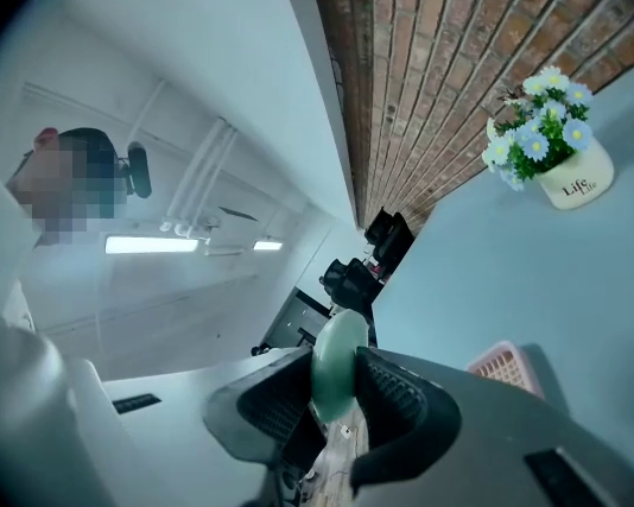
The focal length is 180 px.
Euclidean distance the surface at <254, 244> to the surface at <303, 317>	315 cm
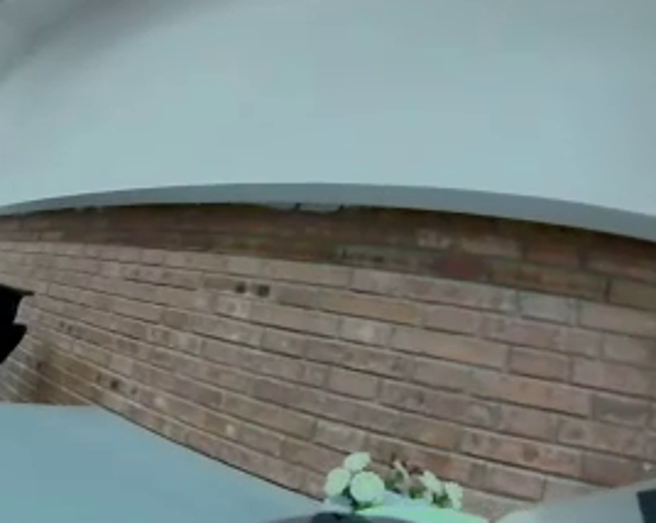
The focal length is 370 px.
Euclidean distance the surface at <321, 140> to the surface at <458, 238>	37 cm
